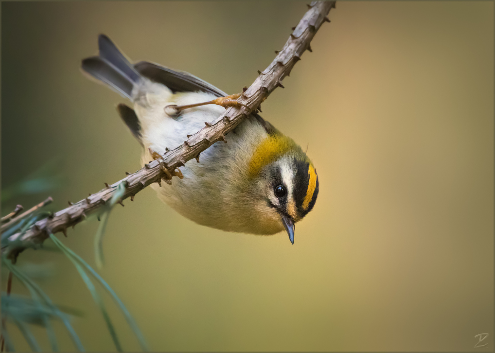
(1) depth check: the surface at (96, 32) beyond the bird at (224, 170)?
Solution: yes
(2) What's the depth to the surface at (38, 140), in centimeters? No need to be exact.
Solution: 15 centimeters
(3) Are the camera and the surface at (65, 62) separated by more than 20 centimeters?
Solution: no
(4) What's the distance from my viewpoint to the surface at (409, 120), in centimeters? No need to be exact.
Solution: 18 centimeters
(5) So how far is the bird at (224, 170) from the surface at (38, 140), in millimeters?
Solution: 81 millimeters
